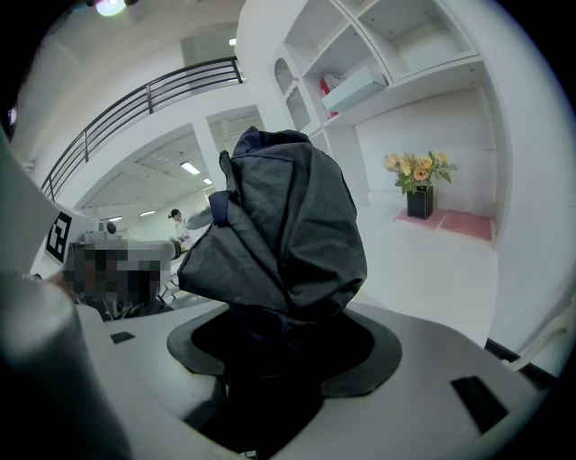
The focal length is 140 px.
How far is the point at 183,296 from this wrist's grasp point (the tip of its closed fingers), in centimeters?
274.8

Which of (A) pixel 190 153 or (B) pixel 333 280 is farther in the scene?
(A) pixel 190 153

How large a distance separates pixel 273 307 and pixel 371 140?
2.988 ft

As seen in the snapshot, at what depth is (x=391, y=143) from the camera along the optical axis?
51.7cm

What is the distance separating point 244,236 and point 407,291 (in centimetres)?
37.1

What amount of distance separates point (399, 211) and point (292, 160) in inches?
29.66

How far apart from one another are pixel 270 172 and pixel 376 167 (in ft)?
2.850

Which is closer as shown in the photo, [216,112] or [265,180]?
[265,180]

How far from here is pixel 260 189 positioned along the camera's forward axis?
0.240 ft

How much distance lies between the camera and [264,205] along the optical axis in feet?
0.238

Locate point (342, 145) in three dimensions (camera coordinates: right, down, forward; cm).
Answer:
(31.0, -47.3, 65.7)

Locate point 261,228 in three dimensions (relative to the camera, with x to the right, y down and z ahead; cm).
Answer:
(-1.3, -0.1, 7.2)

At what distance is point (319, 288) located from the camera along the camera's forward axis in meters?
0.067

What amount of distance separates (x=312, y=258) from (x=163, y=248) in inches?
6.41

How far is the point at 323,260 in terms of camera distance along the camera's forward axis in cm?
6.8

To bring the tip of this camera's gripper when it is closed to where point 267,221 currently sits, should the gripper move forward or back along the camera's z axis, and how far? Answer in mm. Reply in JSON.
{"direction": "back", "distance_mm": 35}

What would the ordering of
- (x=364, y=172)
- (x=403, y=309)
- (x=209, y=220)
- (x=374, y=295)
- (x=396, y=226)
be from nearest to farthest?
1. (x=403, y=309)
2. (x=374, y=295)
3. (x=396, y=226)
4. (x=364, y=172)
5. (x=209, y=220)

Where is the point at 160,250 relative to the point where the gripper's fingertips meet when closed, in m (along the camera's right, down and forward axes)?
(-0.133, -0.031, 0.013)

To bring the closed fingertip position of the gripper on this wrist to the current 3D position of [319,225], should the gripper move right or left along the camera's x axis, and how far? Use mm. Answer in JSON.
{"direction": "right", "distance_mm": 24}

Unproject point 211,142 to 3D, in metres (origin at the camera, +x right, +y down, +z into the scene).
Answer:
(-1.012, -1.205, 1.529)

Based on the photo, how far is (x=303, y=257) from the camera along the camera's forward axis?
66mm

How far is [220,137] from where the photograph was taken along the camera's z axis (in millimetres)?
2327

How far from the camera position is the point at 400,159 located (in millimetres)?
346

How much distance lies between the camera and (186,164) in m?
2.395

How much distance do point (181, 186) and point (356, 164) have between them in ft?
15.336

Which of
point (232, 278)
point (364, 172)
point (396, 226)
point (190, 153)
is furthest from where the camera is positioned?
point (190, 153)
